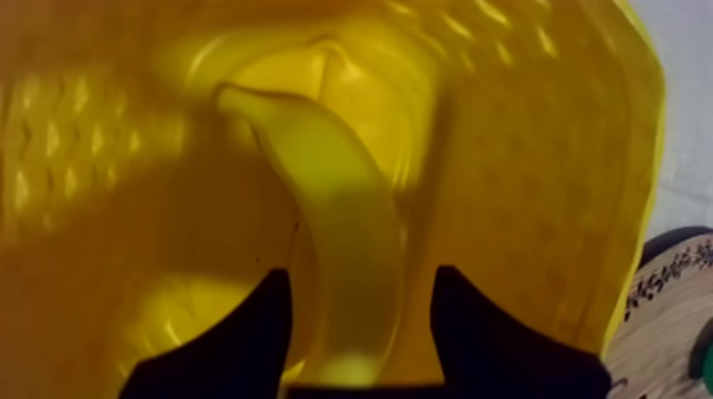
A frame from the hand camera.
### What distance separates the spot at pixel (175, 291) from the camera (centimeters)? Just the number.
18.3

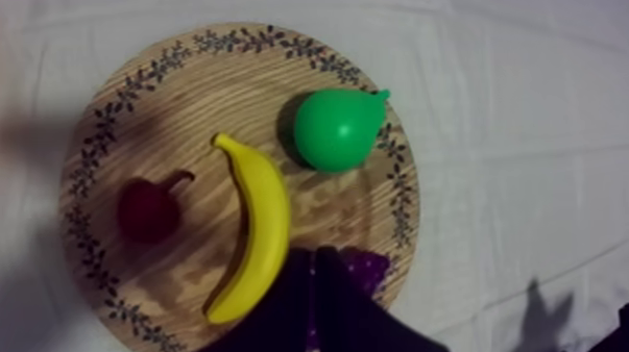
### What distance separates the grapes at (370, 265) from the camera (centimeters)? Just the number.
34.3

